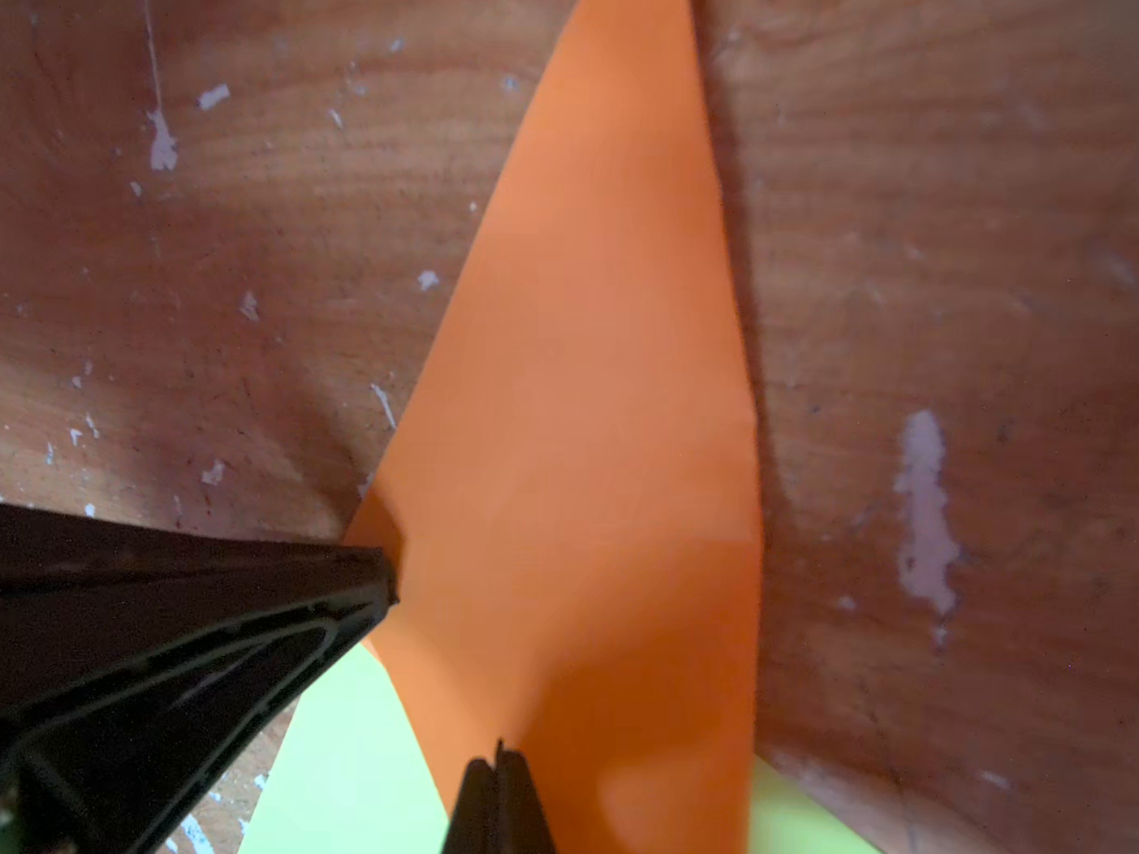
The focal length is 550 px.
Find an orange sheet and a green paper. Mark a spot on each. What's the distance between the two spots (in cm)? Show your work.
Orange sheet: at (563, 509), depth ≈ 10.4 cm
Green paper: at (342, 843), depth ≈ 15.4 cm
Gap across the image ≈ 10.7 cm
Depth gap = 15.4 − 10.4 = 5.0 cm
Straight-line distance = √(gap across the image² + depth gap²) = √(10.7² + 5.0²) = 11.8 cm
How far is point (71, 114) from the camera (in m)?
0.149
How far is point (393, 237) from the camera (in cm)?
11.2
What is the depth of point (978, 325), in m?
0.074
